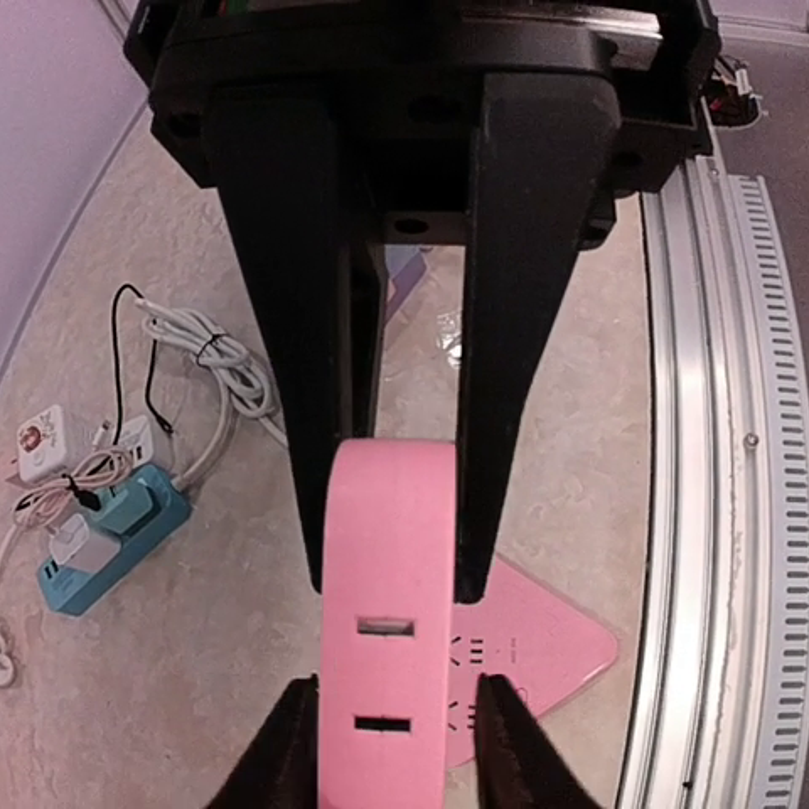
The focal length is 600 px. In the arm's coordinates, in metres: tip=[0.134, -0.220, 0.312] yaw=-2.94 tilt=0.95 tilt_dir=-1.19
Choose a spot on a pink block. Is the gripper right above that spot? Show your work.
Pink block: pixel (390, 531)
Spot straight below the gripper: (510, 684)
Gap right in the picture: about 0.009 m (as if seen from straight overhead; perspective puts the point's pixel left of the landing spot)
Gap up in the picture: about 0.022 m
Picture right, in the arm's axes = (cos(yaw), sin(yaw)) = (cos(-2.94), sin(-2.94)) = (-0.980, -0.200)
Picture up, in the arm's axes = (-sin(yaw), cos(yaw)) = (0.200, -0.980)
Move = gap right * picture right + gap up * picture up = 0.009 * (-0.980, -0.200) + 0.022 * (0.200, -0.980) = (-0.004, -0.023) m
New position = tip + move = (0.134, -0.220) + (-0.004, -0.023) = (0.130, -0.243) m
Length of the move = sqrt((-0.004)^2 + (-0.023)^2) = 0.023 m
Lined up (within 0.02 m)? 0.023 >= 0.02, so no
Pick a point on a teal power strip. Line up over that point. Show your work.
Teal power strip: pixel (145, 509)
Spot straight below the gripper: (510, 684)
Gap right in the picture: about -0.263 m
Gap up in the picture: about 0.128 m
Picture right, in the arm's axes = (cos(yaw), sin(yaw)) = (cos(-2.94), sin(-2.94)) = (-0.980, -0.200)
Picture up, in the arm's axes = (-sin(yaw), cos(yaw)) = (0.200, -0.980)
Move = gap right * picture right + gap up * picture up = -0.263 * (-0.980, -0.200) + 0.128 * (0.200, -0.980) = (0.283, -0.073) m
New position = tip + move = (0.134, -0.220) + (0.283, -0.073) = (0.417, -0.293) m
Length of the move = sqrt(0.283^2 + (-0.073)^2) = 0.292 m
Already lined up (within 0.02 m)? 0.292 >= 0.02, so no
